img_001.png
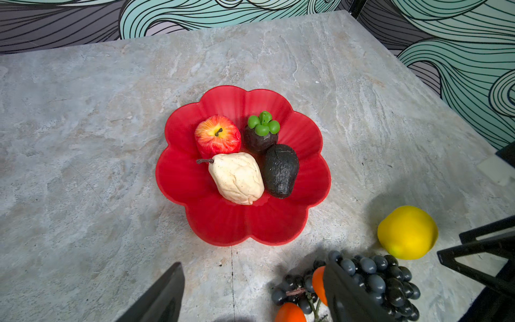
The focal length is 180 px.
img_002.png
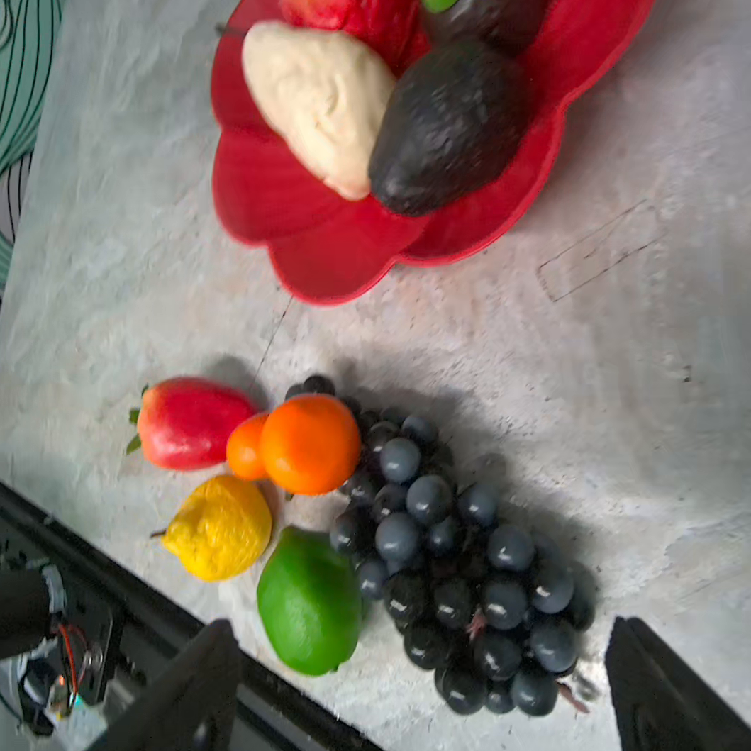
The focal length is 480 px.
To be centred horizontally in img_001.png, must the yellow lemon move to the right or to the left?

Left

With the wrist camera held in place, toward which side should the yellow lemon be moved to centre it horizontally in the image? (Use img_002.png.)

Right

